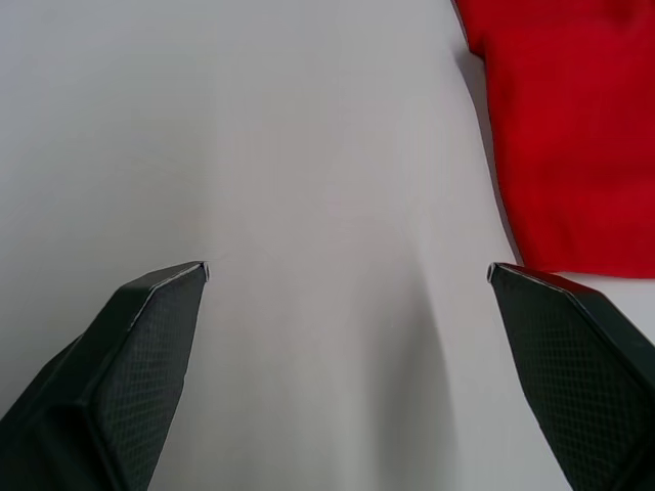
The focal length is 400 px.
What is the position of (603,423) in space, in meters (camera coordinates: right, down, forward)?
(0.043, 0.028, 0.062)

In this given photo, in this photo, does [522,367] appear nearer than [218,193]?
Yes

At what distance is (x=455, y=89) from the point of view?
16.9 cm

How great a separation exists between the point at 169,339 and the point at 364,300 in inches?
2.39

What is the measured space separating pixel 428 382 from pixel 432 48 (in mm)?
146

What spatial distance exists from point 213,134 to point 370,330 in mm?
88

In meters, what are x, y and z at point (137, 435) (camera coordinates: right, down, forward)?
(-0.030, 0.031, 0.063)

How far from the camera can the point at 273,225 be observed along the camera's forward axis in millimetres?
129

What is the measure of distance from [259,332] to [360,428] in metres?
0.037

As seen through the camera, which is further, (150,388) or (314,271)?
(314,271)

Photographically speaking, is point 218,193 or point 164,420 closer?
point 164,420

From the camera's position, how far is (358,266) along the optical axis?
0.410 ft

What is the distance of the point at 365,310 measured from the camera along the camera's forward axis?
0.119 metres

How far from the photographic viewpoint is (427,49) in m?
0.180

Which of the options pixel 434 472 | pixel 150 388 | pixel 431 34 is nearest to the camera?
pixel 150 388

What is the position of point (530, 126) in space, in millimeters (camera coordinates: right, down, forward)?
(80, -46, 157)

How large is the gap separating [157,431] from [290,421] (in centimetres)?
4.1

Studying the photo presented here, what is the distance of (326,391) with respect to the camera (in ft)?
0.355

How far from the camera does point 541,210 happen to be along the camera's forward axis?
5.53 inches

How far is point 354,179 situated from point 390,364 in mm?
63

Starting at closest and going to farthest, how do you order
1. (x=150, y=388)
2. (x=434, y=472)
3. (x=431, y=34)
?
(x=150, y=388) < (x=434, y=472) < (x=431, y=34)

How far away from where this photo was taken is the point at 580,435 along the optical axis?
0.067 meters

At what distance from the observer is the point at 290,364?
0.360ft
